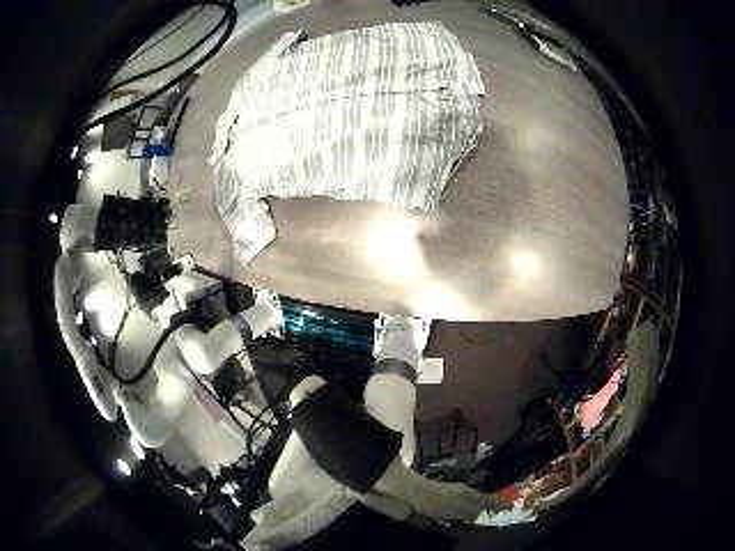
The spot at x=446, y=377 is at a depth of 46.4 inches.
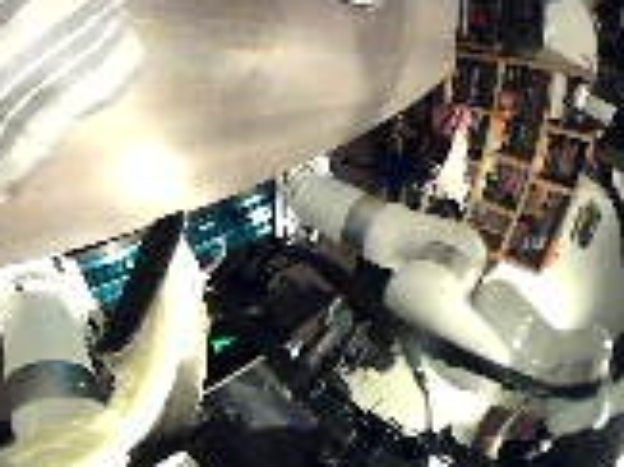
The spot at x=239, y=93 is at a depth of 9.7 inches.
